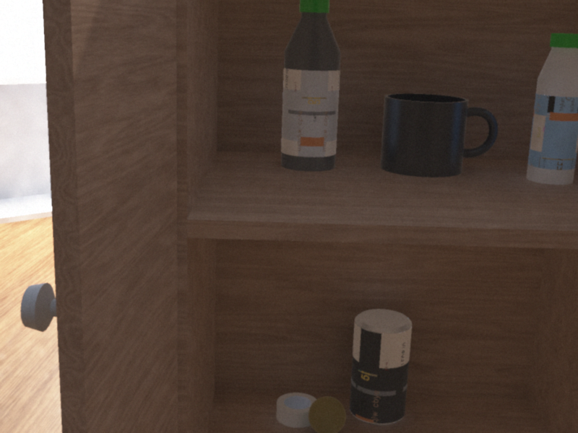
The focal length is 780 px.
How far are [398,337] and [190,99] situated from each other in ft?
1.336

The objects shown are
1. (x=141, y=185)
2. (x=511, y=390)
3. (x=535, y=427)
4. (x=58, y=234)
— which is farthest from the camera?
(x=511, y=390)

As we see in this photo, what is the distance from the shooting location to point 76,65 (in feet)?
1.247

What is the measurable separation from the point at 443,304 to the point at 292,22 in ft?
1.249

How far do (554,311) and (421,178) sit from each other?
252mm

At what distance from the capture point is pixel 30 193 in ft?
6.301

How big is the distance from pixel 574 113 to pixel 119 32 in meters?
0.493

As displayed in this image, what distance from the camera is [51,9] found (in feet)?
1.212

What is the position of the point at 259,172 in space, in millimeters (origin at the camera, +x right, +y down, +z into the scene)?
(-30, -44, 786)

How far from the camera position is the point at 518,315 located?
37.53 inches

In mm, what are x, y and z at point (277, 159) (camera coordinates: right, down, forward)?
(-13, -63, 860)

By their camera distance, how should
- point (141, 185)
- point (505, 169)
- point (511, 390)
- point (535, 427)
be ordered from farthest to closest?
1. point (511, 390)
2. point (535, 427)
3. point (505, 169)
4. point (141, 185)

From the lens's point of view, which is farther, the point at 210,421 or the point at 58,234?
the point at 210,421

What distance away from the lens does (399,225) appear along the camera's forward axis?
0.609m

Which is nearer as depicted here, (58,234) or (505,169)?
(58,234)

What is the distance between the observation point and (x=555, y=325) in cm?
89.0

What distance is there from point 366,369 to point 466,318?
0.152 meters

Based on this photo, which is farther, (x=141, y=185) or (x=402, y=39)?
(x=402, y=39)

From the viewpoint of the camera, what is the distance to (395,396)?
897 mm

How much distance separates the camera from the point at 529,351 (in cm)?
96.6

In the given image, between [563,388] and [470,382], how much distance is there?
13.7cm

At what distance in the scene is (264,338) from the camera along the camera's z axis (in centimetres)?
95.7

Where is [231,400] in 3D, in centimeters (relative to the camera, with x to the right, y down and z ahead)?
(-7.0, 22.5, 95.3)
